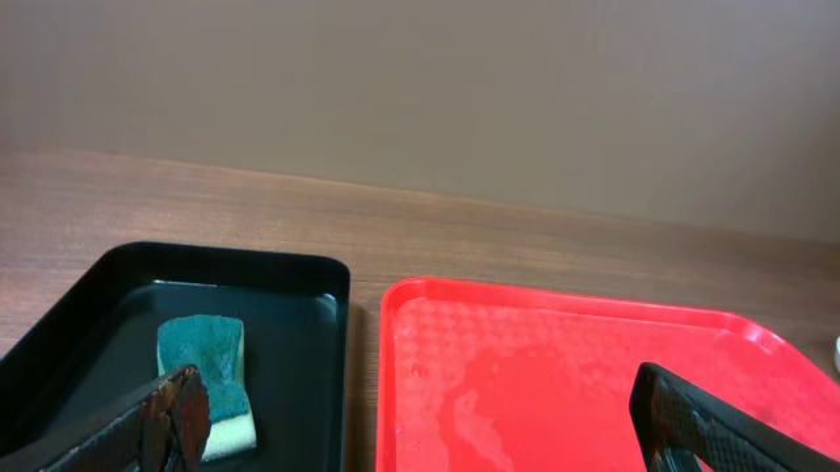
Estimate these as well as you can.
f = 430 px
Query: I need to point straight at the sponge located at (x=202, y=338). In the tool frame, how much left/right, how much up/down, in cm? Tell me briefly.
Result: You'd move 14.0 cm left and 10.7 cm down.
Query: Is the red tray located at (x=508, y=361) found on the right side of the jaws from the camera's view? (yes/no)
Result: yes
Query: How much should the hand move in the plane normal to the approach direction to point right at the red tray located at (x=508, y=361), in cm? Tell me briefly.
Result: It's 7.2 cm right and 17.2 cm down.
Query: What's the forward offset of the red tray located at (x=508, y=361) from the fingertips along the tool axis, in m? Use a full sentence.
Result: The forward offset of the red tray located at (x=508, y=361) from the gripper's fingertips along the approach axis is 0.197 m.
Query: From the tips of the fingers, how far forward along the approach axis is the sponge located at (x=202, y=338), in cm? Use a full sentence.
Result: Counting only the direction the gripper points, the sponge located at (x=202, y=338) is ahead of the jaw tips by 14.5 cm.
